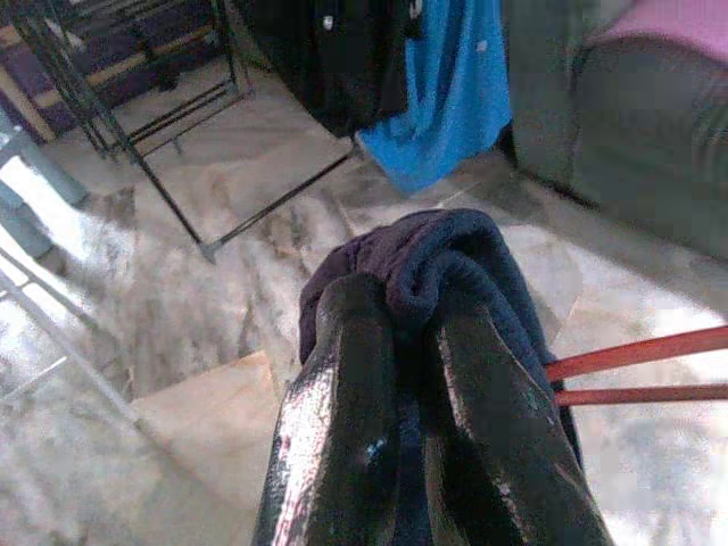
The camera is separated from pixel <396, 130> by 99.1 cm.
The z-distance from the camera to pixel <567, 24> is 86.9 cm.
Relative to the camera, pixel <131, 196> sits at a depth of 145.3 cm.
Weighing pixel <571, 266> against pixel <192, 479> for camera distance, the nearer is pixel <192, 479>.
Given pixel <562, 251> and pixel <696, 155>, the farther one from the lens is pixel <562, 251>.
Measured in 3D, the distance from pixel <192, 479> to pixel <396, 130> is 80.6 cm.
From pixel <567, 24> to pixel <131, 196> it is 128.8 cm.
The estimated distance from pixel <571, 266> to pixel <562, 251> is 4.6 cm.
